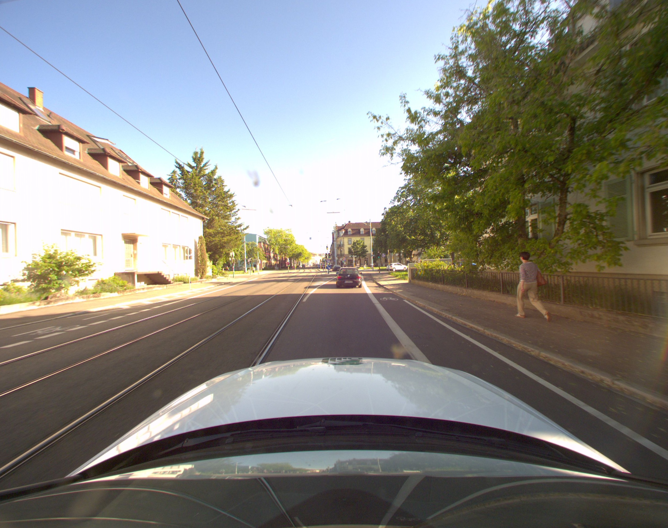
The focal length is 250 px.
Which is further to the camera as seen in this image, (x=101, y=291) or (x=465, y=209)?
(x=101, y=291)

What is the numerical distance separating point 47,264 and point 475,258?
19.1 meters

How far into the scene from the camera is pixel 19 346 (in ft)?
17.7

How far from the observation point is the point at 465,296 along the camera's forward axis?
33.4ft

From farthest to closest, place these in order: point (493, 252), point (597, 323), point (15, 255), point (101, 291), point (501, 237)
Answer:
point (101, 291) → point (15, 255) → point (493, 252) → point (501, 237) → point (597, 323)

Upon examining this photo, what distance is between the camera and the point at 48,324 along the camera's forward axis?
815 centimetres

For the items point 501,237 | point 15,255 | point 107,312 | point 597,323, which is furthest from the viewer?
point 15,255

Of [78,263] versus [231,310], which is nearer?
[231,310]

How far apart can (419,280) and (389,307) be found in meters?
8.07

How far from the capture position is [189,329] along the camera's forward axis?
20.6 feet

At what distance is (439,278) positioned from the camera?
13510mm

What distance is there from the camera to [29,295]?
1077 centimetres

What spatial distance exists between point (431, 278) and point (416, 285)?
146 cm

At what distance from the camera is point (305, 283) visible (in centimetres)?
2087

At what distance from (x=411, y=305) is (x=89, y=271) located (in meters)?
16.9

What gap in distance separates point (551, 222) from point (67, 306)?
19.1 metres

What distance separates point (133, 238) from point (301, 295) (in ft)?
50.7

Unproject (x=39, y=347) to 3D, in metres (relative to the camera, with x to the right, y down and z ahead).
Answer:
(-6.24, 1.75, 5.22)

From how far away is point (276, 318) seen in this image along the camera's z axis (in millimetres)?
7232

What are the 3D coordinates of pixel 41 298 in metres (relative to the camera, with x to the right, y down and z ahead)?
(-14.04, 1.67, 11.80)

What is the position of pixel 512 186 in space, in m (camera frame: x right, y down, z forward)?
(4.60, -1.97, 6.60)

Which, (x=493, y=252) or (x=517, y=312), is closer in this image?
(x=517, y=312)

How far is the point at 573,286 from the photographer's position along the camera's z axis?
7.14 meters
